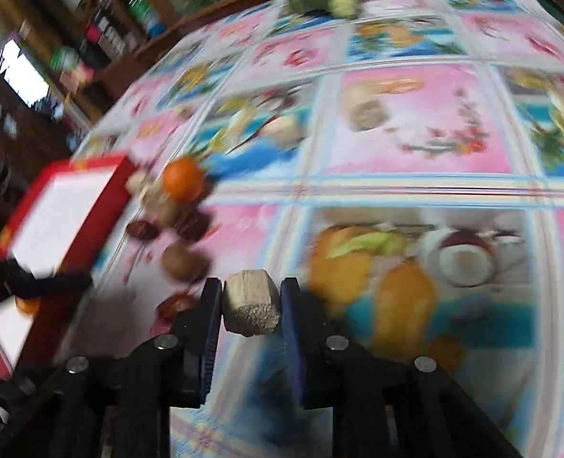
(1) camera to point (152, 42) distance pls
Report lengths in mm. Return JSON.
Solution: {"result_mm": 1190}
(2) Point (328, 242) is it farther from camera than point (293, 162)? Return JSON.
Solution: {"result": false}
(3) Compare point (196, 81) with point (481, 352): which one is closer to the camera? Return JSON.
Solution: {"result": "point (481, 352)"}
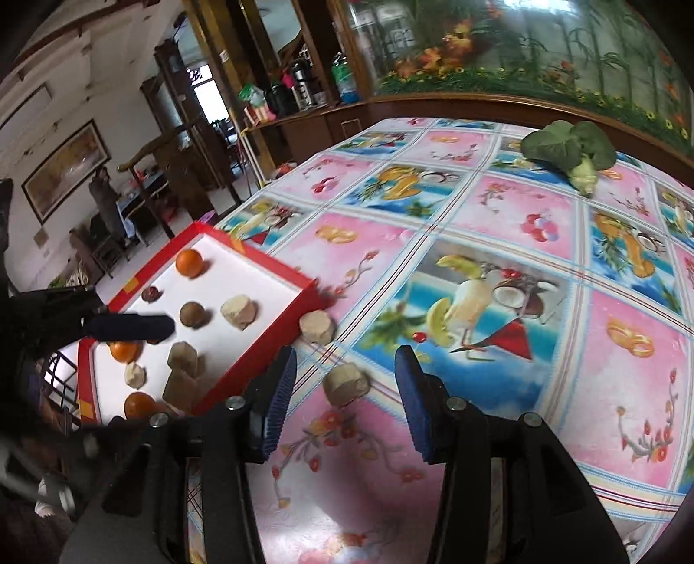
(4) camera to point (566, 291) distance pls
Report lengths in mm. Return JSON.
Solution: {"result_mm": 148}
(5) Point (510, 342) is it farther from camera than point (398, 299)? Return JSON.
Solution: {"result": false}
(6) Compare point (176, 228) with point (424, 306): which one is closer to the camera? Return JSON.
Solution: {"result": "point (424, 306)"}
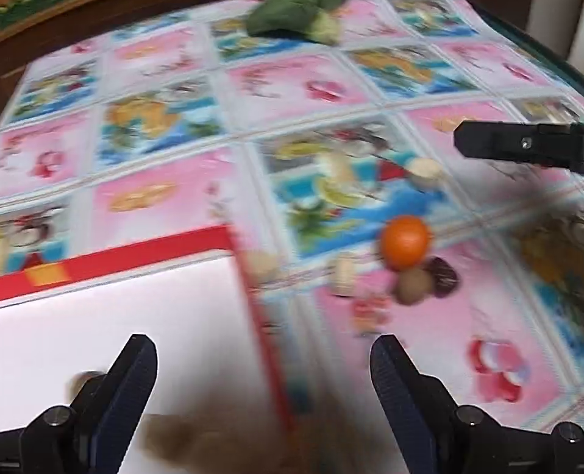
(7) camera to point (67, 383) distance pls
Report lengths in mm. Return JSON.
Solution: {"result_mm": 178}
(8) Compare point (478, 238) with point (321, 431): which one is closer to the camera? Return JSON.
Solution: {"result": "point (321, 431)"}
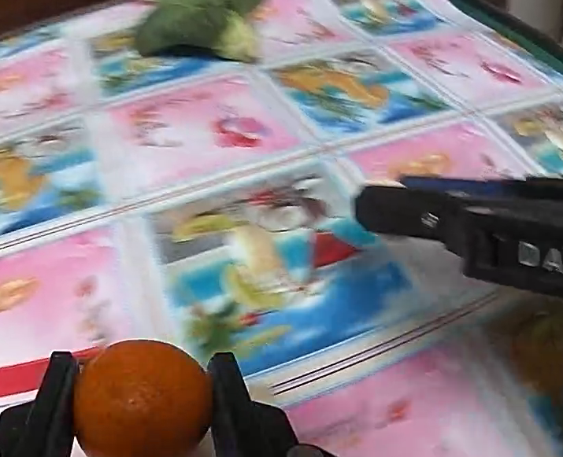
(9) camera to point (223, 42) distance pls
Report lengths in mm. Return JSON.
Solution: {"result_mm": 430}
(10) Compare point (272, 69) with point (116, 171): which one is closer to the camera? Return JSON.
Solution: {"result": "point (116, 171)"}
